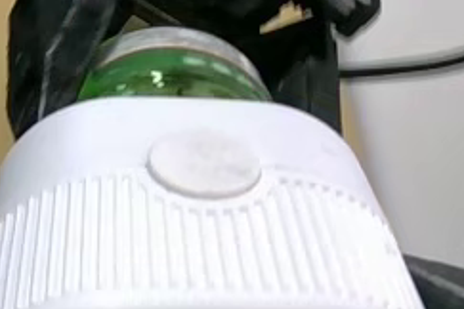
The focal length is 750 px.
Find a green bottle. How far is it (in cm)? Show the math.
Position in the image: (163, 60)
Opposite edges: (94, 63), (251, 63)
Size in pixels = 251 - 94 = 157 px
Real size: about 2.8 cm
Distance = focal length * real size / size in pixels = 750 * 2.8 / 157 = 13.4 cm
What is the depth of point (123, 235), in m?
0.078
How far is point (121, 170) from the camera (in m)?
0.086
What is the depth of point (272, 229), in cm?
8.0
